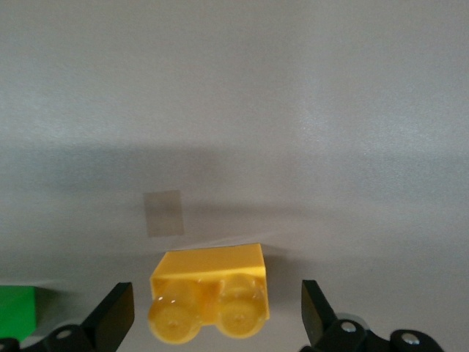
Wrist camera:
Prompt: Which sits closer to the frame's left border: the green brick at pixel (17, 312) or the yellow block at pixel (210, 294)?
Response: the green brick

Prompt: Sorting the image centre and the green brick at pixel (17, 312) by x descending, which comes first, the centre or the object?
Response: the centre

